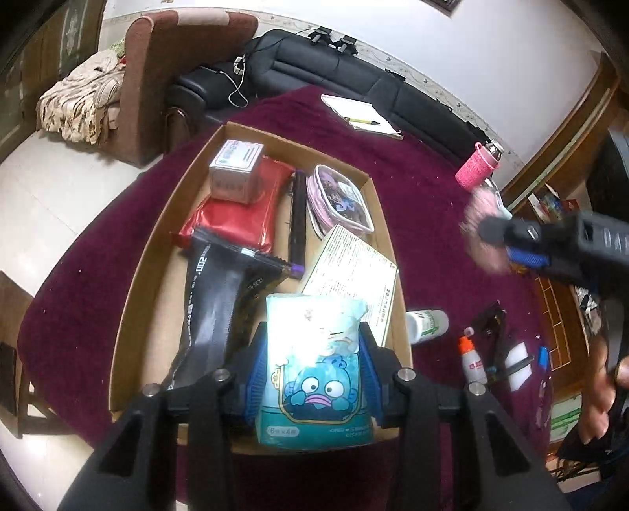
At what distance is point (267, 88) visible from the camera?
1142mm

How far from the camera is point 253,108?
36.4cm

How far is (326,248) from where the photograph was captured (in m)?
0.182

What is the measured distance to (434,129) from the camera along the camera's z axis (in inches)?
48.78

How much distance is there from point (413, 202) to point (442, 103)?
1.496 meters

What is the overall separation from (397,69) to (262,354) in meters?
1.818

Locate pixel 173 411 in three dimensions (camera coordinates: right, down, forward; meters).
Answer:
(-0.047, 0.049, 0.060)

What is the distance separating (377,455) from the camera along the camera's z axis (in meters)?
0.150

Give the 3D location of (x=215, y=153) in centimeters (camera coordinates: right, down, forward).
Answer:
(-11.1, -12.6, 23.6)

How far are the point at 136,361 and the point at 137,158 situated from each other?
1.448 m

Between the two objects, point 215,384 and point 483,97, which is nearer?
point 215,384

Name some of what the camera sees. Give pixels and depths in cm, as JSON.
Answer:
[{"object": "printed flat box", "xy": [354, 275], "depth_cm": 18.1}, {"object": "pen", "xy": [363, 121], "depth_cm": 51.5}, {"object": "black packet", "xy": [212, 299], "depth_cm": 12.5}, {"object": "light blue cartoon tissue pack", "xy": [315, 366], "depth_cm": 9.5}, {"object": "glue bottle", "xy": [474, 362], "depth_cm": 22.4}, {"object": "pink oval case", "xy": [340, 201], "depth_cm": 24.1}]

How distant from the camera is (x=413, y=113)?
1.195 meters

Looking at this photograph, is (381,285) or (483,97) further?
(483,97)

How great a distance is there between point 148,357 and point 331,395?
123 millimetres

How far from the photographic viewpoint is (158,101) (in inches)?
32.99

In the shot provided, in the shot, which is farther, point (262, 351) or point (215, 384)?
point (262, 351)

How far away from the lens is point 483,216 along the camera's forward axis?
0.114 metres
